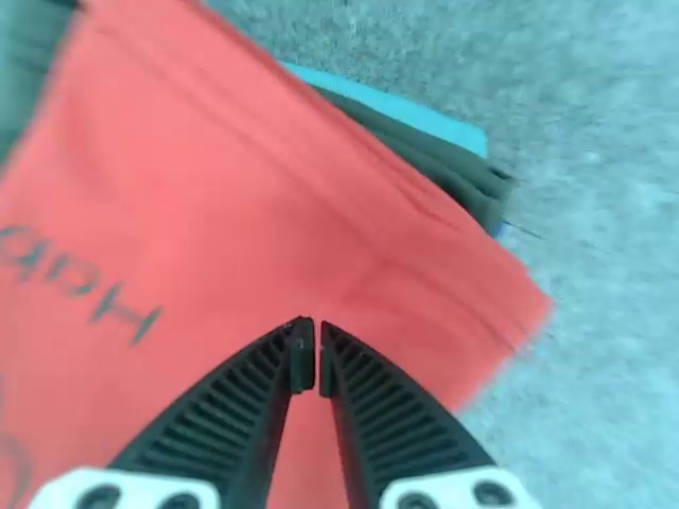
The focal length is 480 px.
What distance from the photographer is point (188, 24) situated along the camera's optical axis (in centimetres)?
10.5

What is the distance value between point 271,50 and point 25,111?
0.293ft

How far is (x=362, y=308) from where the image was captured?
13.5 centimetres

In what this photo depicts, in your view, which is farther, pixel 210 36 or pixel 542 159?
pixel 542 159

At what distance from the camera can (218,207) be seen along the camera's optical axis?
0.124 metres

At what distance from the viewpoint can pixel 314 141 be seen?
113 millimetres

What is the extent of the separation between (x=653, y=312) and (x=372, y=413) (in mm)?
213

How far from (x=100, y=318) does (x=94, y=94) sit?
0.064 meters

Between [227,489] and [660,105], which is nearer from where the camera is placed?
[227,489]

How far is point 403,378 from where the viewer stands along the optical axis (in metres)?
0.108

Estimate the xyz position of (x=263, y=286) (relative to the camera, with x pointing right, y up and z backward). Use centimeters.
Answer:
(-2.4, -0.9, -13.5)

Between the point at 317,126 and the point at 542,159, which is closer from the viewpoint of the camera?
the point at 317,126

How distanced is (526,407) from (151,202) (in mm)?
206

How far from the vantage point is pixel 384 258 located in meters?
0.125

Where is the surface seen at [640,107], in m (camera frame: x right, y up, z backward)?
(0.133, 0.068, -0.220)

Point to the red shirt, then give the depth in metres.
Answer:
(211, 211), 0.125 metres

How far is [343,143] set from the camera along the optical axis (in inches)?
4.47

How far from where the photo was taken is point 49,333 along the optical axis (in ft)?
0.462
